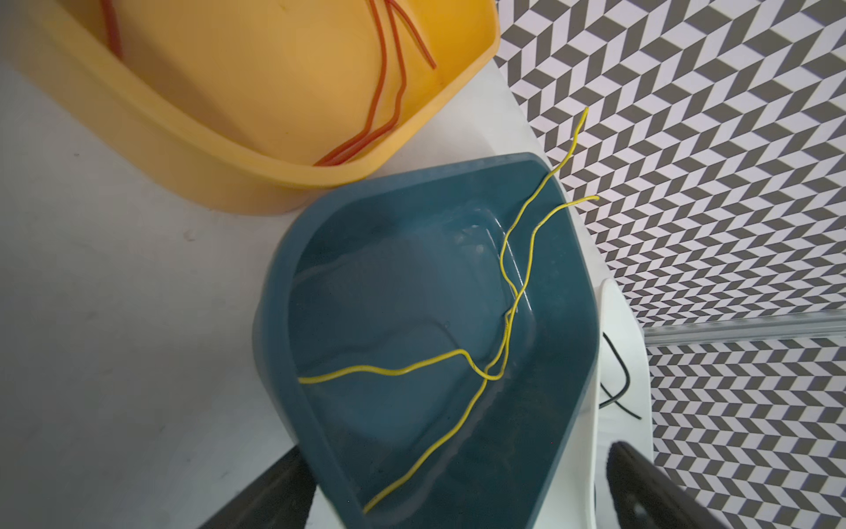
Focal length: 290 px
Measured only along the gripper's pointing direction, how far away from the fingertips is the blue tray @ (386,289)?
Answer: It's 11.4 cm.
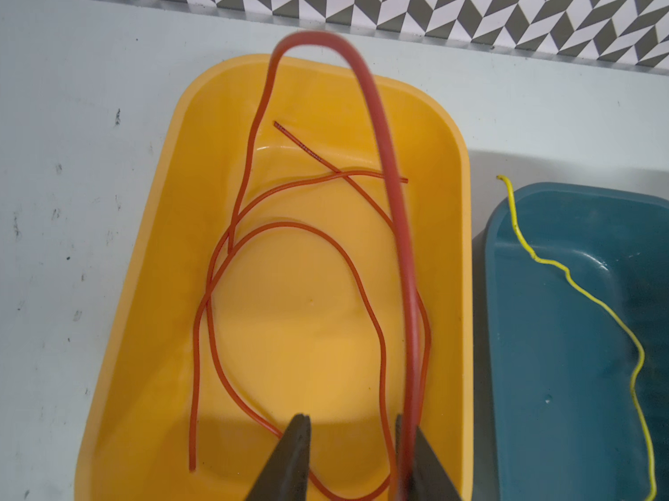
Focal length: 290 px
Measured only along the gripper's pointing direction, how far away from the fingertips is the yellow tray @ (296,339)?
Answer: It's 10.2 cm.
